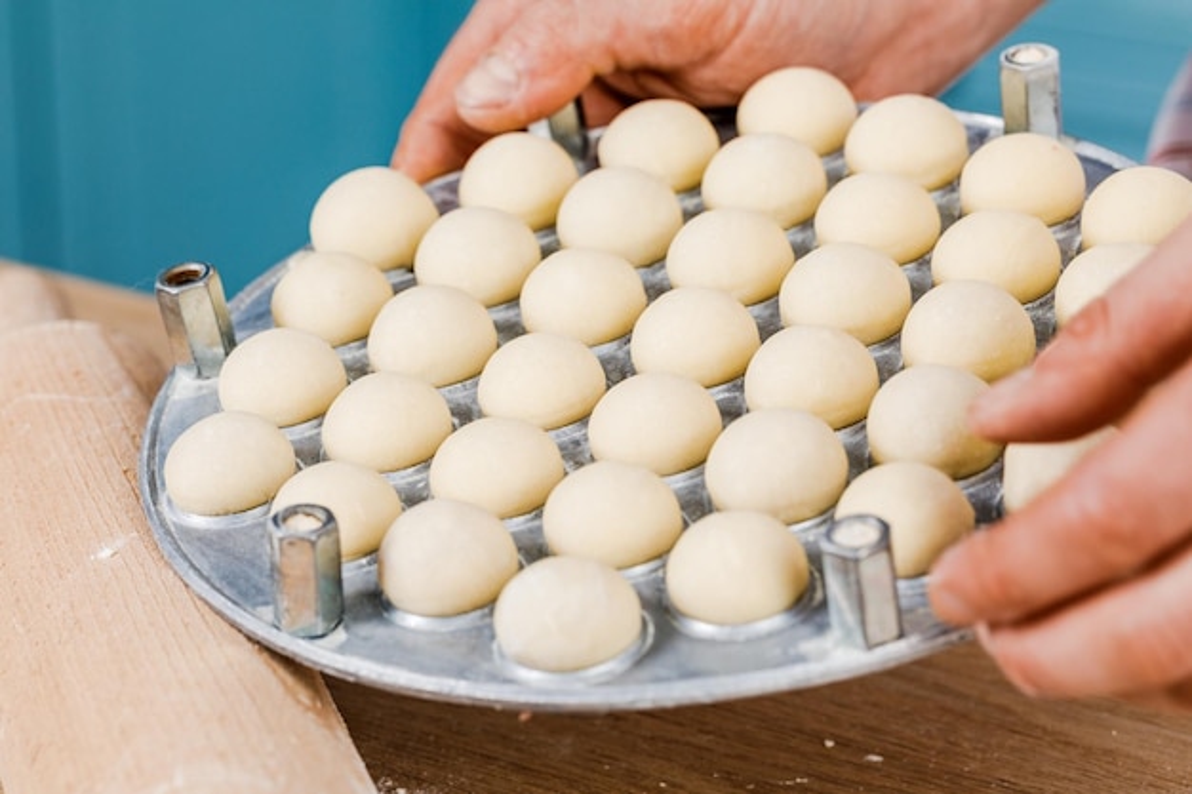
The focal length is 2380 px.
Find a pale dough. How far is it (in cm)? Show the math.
Position in the image: (777, 465)
Edge pixels: (705, 465), (848, 465)
Span in pixels = 848 - 705 = 143 px
True span: about 3.1 cm
Depth = focal length * true span / span in pixels = 2380 * 3.1 / 143 = 51.6 cm
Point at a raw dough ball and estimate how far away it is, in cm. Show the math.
Position in the image: (566, 615)
Edge pixels: (494, 621), (640, 608)
Span in pixels = sqrt((640 - 494)^2 + (621 - 608)^2) = 147 px
True span: about 2.9 cm
Depth = focal length * true span / span in pixels = 2380 * 2.9 / 147 = 47.0 cm
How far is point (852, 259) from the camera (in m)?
0.568
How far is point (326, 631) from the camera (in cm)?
49.1
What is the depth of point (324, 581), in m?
0.483
